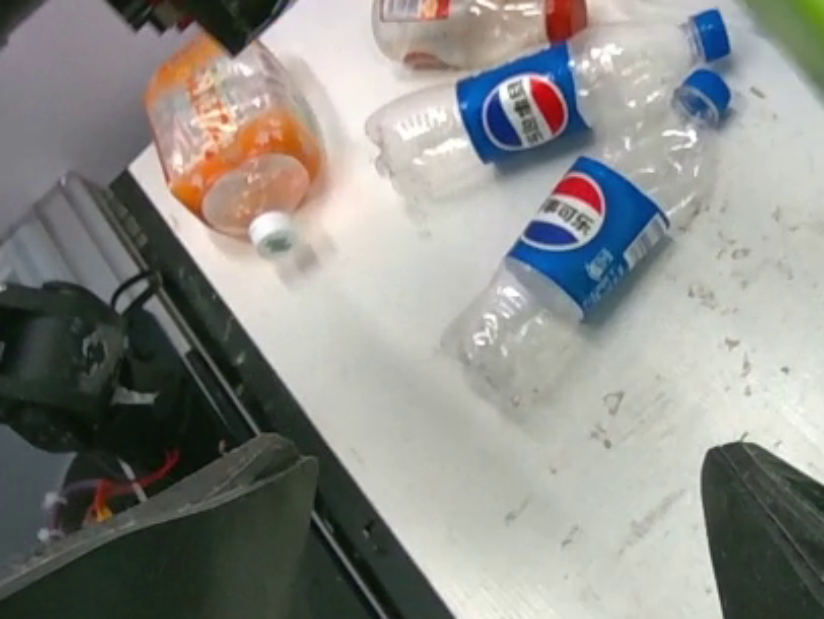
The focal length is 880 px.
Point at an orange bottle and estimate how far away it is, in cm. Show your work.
Pixel: (226, 106)
Endpoints: (171, 188), (304, 106)
Size in pixels = √((304 − 171)² + (188 − 106)²) = 156 px
True size ≈ 11.0 cm
Distance = focal length × true size / size in pixels = 880 × 11.0 / 156 = 62.1 cm
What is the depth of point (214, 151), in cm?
61.3
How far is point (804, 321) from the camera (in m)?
0.479
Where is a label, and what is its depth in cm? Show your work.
Pixel: (595, 228)
Endpoints: (554, 281), (632, 183)
Size in pixels = √((632 − 554)² + (281 − 183)²) = 125 px
True size ≈ 7.4 cm
Distance = focal length × true size / size in pixels = 880 × 7.4 / 125 = 52.1 cm
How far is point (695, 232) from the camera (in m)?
0.524
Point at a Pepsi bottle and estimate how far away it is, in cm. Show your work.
Pixel: (632, 187)
Endpoints: (473, 380), (723, 82)
Size in pixels = √((723 − 473)² + (380 − 82)²) = 389 px
True size ≈ 23.6 cm
Distance = focal length × true size / size in pixels = 880 × 23.6 / 389 = 53.4 cm
